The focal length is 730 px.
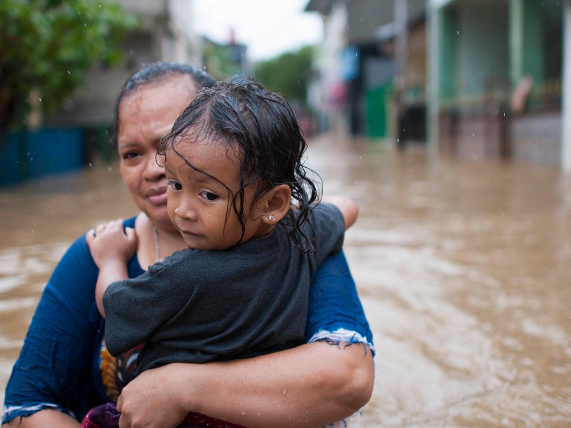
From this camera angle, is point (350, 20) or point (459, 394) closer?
point (459, 394)

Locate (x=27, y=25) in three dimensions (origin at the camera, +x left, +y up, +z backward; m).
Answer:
(3.35, 2.44, -9.49)

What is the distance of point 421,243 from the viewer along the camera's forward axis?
5781 millimetres

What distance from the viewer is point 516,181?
35.6 feet

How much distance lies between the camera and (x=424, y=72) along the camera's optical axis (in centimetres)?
2606

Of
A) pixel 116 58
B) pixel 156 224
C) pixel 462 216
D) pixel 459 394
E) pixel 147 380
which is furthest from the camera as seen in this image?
pixel 116 58

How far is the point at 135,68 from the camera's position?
2184 cm

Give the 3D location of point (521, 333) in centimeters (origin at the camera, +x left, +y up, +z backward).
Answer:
(-110, -56, -341)

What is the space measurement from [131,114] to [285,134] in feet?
1.54

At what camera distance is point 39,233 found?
20.6 feet

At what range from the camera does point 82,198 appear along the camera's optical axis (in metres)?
9.23

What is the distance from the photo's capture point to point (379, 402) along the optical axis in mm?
2697

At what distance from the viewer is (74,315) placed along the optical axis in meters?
1.73

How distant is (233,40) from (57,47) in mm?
48501

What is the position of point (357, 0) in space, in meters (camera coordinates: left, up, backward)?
(-3.32, 9.87, -33.79)

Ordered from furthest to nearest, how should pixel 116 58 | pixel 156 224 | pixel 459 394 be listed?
pixel 116 58 → pixel 459 394 → pixel 156 224

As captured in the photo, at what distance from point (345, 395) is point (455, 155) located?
17.6 meters

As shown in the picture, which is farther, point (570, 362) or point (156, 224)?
point (570, 362)

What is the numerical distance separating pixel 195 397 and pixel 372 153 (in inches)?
775

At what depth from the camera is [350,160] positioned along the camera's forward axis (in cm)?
1771

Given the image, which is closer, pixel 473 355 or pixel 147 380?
pixel 147 380

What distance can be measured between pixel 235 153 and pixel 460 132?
18.7m

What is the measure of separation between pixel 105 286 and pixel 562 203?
725 centimetres
